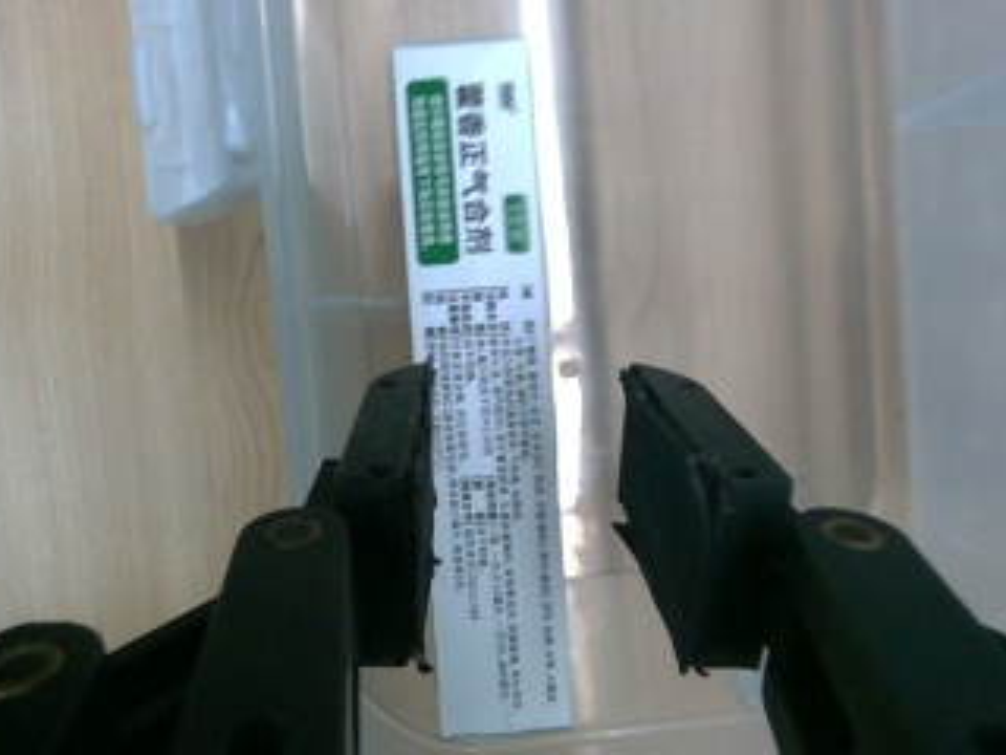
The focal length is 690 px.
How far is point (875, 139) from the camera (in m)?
0.23
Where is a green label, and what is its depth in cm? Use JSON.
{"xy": [429, 92], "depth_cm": 13.3}
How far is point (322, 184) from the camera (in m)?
0.23
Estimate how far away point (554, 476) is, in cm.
13.8
